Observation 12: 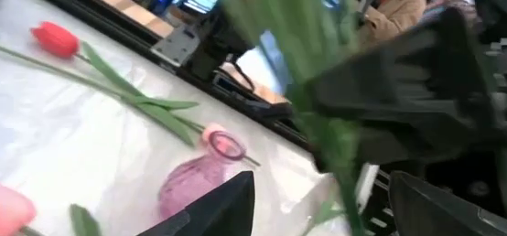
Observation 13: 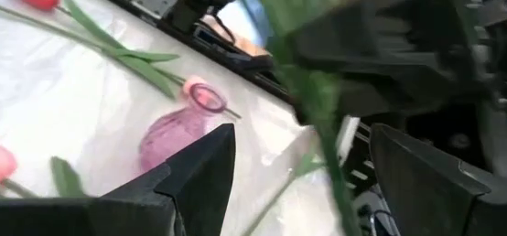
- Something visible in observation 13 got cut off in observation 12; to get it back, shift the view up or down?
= down
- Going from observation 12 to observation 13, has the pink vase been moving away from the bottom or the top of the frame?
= the bottom
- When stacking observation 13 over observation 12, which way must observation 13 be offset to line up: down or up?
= down
